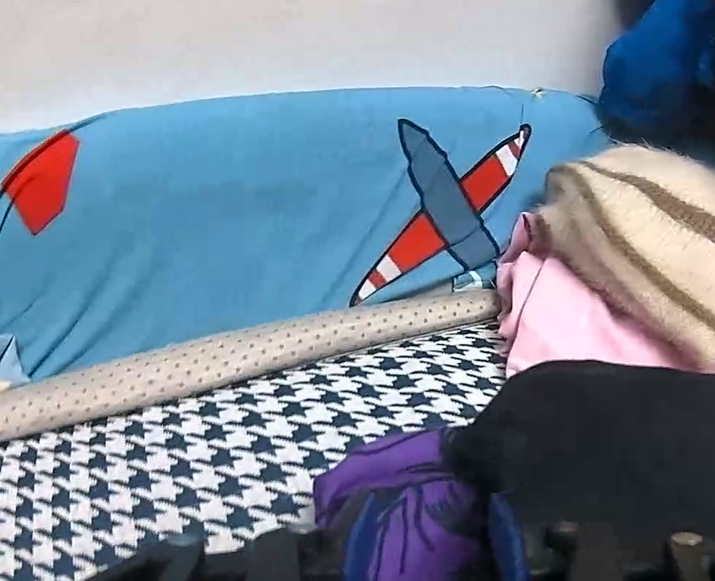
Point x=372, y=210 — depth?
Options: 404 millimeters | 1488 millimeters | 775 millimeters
404 millimeters
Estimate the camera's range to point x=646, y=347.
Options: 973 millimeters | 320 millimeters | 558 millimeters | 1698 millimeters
320 millimeters
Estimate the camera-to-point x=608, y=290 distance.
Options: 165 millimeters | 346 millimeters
346 millimeters
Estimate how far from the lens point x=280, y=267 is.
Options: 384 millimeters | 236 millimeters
384 millimeters
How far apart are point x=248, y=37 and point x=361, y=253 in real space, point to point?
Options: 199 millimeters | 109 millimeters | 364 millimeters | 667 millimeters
199 millimeters
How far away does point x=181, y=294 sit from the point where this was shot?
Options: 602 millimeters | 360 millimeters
360 millimeters
